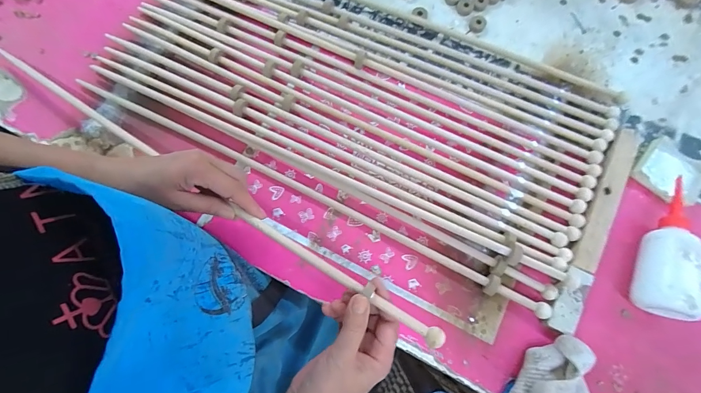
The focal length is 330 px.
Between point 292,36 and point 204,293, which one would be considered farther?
point 292,36

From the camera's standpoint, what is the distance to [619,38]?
505 mm

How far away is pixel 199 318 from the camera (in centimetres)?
27.4

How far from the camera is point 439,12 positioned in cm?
52.1

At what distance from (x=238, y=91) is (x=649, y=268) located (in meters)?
0.562

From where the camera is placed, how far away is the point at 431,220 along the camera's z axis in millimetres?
418

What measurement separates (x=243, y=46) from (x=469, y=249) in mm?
428

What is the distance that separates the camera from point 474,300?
1.354 feet

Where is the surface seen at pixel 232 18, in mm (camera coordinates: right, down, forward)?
(-179, -269, 488)

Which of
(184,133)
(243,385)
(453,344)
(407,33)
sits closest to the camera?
(243,385)

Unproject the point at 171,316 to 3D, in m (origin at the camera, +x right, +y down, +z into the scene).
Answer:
(-0.136, 0.091, 0.248)

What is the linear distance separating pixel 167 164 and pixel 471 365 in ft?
1.341

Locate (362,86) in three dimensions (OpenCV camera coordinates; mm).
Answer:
(17, -162, 477)

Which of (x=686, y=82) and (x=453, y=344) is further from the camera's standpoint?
(x=686, y=82)

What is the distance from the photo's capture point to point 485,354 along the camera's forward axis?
0.399 metres

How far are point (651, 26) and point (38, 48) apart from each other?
939 mm

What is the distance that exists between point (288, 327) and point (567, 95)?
51.4 centimetres

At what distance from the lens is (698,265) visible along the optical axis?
369mm

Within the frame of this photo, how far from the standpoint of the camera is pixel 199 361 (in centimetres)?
25.1

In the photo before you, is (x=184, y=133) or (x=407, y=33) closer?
(x=184, y=133)

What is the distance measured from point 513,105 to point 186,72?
0.478 meters

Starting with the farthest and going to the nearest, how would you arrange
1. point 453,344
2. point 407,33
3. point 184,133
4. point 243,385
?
point 407,33 → point 184,133 → point 453,344 → point 243,385

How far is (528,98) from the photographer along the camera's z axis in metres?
0.477
